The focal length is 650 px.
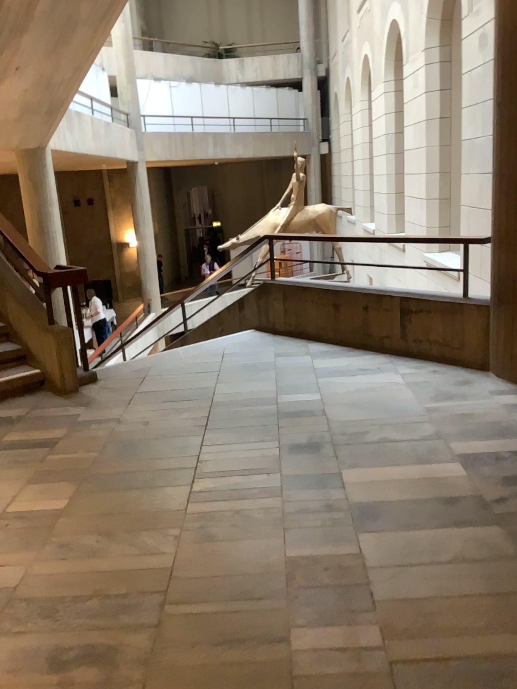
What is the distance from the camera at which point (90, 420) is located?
4124mm

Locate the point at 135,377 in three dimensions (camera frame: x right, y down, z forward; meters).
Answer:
(-0.93, 0.26, 4.95)

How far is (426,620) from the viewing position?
218cm

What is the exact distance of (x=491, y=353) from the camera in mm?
4480

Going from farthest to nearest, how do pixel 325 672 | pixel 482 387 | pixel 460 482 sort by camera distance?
pixel 482 387, pixel 460 482, pixel 325 672

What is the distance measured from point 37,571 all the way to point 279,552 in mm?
959

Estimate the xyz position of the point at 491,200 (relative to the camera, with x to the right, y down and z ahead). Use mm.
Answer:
(1508, -934, 4254)

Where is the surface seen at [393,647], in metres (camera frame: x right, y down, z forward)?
(0.42, 0.95, 2.07)

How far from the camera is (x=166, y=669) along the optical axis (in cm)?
203

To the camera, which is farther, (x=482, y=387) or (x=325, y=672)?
(x=482, y=387)

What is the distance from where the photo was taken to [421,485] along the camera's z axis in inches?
121

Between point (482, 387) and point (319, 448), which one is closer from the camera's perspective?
point (319, 448)

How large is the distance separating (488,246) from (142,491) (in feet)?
9.20

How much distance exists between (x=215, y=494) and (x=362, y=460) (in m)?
0.79

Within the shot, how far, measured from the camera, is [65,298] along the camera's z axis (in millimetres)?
4847

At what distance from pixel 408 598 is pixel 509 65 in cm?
320

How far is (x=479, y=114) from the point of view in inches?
181

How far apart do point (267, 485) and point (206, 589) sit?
84cm

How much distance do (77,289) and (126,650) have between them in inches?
130

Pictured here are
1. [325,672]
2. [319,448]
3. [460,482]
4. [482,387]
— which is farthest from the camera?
[482,387]

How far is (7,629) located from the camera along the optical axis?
2.24m

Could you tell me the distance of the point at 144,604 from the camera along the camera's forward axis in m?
2.34
